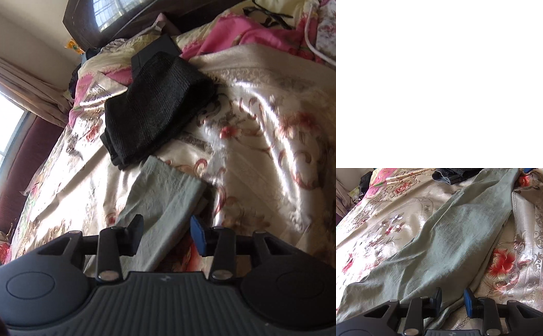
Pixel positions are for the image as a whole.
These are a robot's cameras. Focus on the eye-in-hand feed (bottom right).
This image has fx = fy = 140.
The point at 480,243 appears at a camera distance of 8.0 in.
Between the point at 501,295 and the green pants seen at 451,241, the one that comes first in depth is the point at 501,295.
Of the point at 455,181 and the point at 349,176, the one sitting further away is the point at 349,176.
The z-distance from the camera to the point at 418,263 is 9.3 in.
